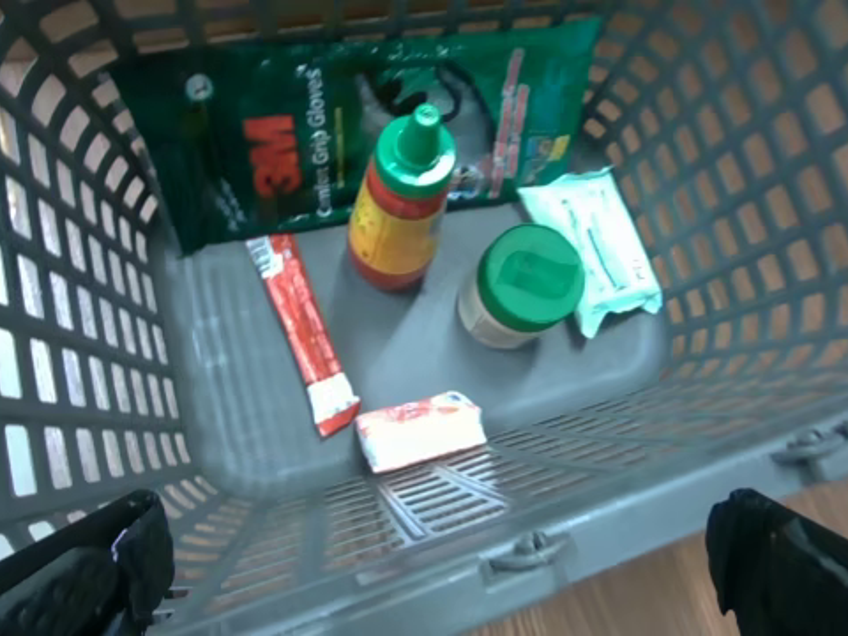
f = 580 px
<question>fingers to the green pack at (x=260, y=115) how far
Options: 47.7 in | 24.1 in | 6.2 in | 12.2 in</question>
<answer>12.2 in</answer>
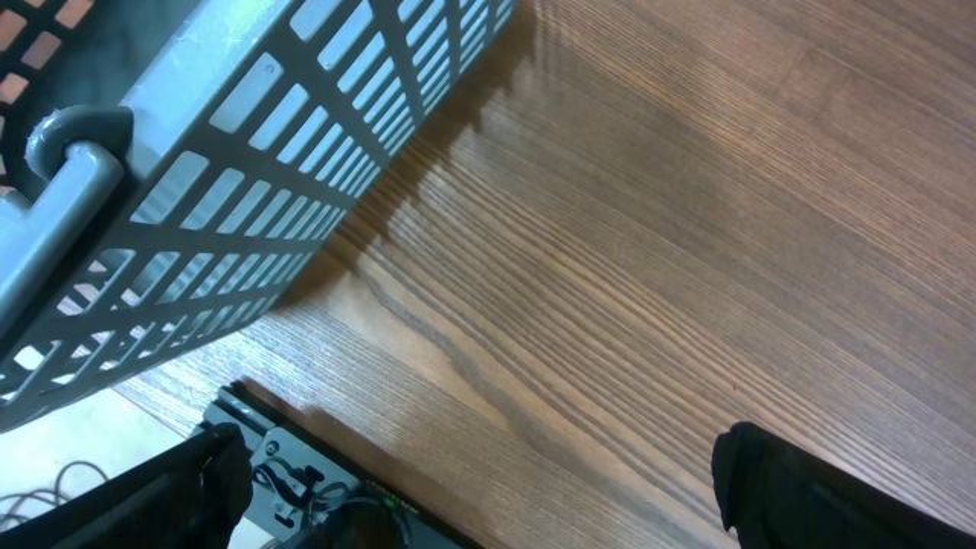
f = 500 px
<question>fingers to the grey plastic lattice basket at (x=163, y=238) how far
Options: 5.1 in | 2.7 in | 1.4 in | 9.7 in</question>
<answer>5.1 in</answer>
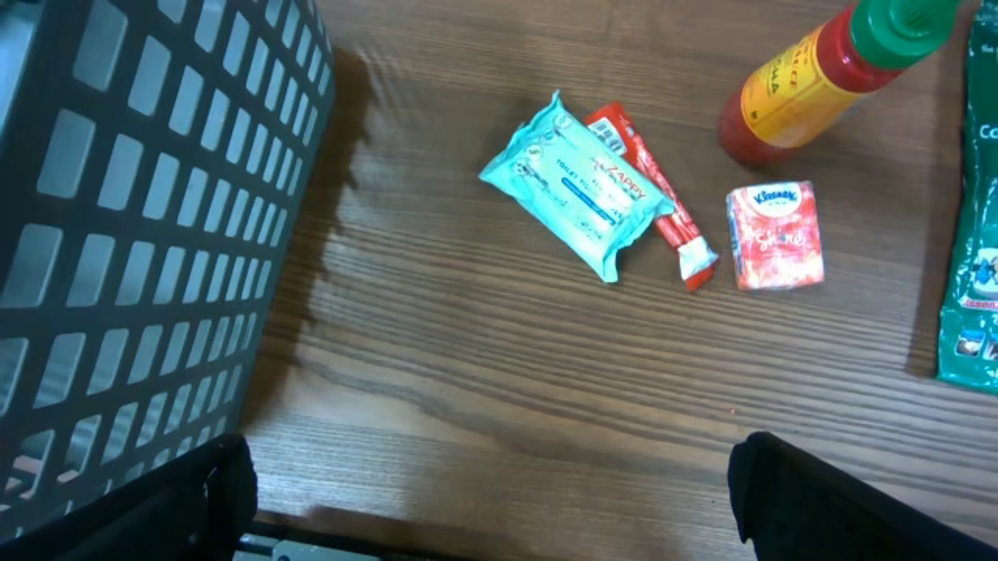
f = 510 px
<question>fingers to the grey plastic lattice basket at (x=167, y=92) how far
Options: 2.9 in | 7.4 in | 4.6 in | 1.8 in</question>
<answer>7.4 in</answer>
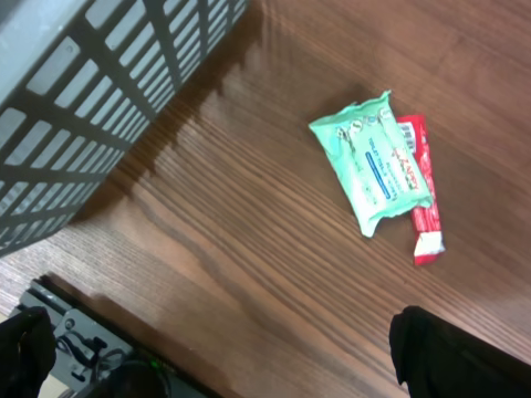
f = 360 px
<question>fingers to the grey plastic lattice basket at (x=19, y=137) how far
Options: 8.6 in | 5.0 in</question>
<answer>5.0 in</answer>
